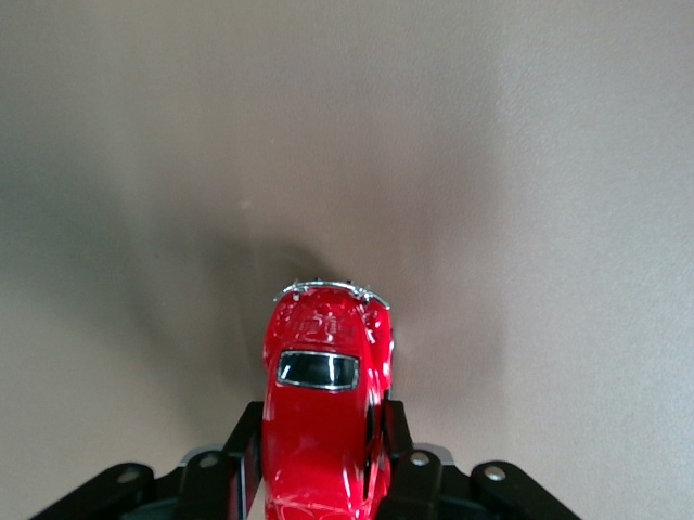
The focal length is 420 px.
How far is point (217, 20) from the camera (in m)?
0.132
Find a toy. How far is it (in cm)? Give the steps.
Position in the image: (319, 379)
Edge pixels: (264, 399), (382, 401)
Size in the image = sqrt((382 - 264)^2 + (401 - 399)^2) = 118 px
Physical size: about 3.8 cm
Distance = focal length * physical size / size in the image = 420 * 3.8 / 118 = 13.5 cm
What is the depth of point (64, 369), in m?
0.180
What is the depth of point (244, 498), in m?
0.127
